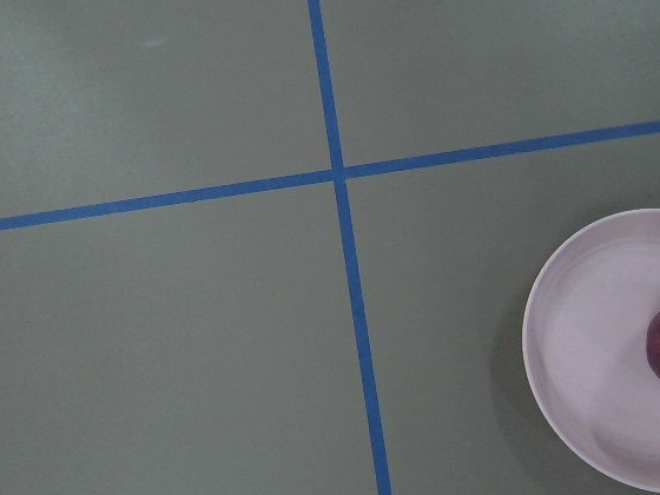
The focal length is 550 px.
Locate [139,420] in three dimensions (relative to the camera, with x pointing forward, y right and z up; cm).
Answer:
(43.1, -15.1, -13.7)

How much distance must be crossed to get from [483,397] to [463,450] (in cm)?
4.3

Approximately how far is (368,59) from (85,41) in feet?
0.829

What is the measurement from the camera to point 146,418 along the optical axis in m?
0.431

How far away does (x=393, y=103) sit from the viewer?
1.511ft

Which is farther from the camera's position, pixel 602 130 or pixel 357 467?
pixel 602 130

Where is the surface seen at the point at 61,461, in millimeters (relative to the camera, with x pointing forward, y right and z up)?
(429, -213, -170)

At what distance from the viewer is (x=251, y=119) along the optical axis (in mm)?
466

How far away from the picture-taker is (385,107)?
18.12 inches

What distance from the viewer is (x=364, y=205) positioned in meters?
0.448

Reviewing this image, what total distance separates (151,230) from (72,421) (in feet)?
0.542

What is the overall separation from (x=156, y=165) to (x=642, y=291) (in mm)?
403

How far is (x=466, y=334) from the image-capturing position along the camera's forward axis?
42.7 cm

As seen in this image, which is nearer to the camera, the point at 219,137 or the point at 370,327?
the point at 370,327

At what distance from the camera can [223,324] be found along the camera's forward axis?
0.439m

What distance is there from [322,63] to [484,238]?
0.663 ft

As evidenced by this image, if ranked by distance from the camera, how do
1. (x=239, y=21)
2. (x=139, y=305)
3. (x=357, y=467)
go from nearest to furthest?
(x=357, y=467) < (x=139, y=305) < (x=239, y=21)

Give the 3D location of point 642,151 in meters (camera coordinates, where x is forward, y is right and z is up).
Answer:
(0.441, 0.251, 0.077)

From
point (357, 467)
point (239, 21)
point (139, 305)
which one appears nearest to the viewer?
point (357, 467)

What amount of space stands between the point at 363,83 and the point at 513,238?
0.587 ft

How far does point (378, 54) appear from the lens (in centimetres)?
46.8

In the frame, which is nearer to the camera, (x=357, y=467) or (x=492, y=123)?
(x=357, y=467)

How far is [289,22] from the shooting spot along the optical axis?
1.568 feet
